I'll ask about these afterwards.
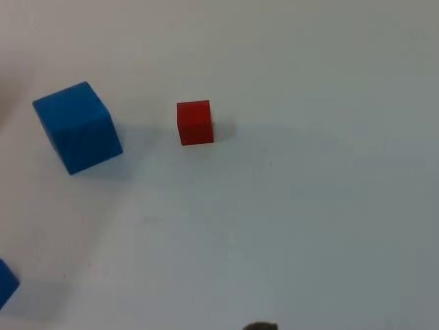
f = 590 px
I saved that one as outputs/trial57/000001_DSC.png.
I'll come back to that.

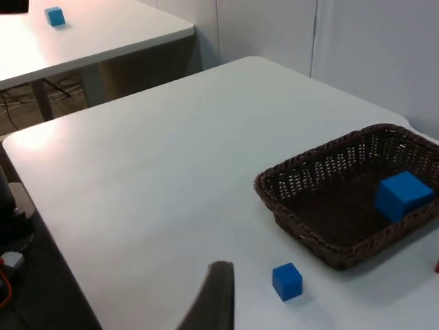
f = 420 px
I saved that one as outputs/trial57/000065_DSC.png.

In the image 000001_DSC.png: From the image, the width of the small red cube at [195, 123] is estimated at 1.2 inches.
